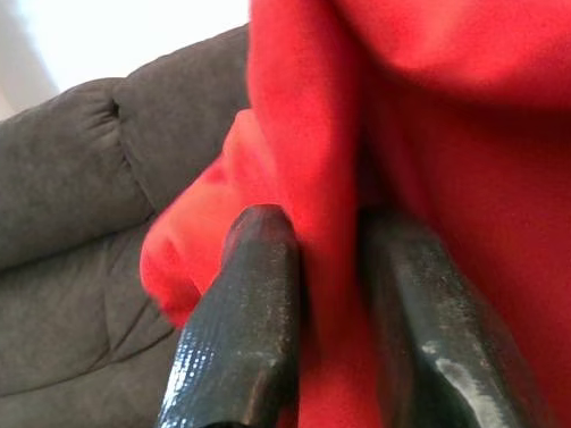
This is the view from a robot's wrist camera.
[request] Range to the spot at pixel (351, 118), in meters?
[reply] 0.078 meters
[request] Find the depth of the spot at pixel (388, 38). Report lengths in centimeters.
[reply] 7.2 centimeters
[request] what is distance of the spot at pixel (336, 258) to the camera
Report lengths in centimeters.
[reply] 7.9 centimeters
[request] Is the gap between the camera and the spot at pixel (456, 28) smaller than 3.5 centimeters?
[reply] no
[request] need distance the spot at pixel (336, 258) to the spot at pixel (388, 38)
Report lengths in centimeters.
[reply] 3.7 centimeters
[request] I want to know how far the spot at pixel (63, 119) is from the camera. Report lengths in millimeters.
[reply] 634 millimeters
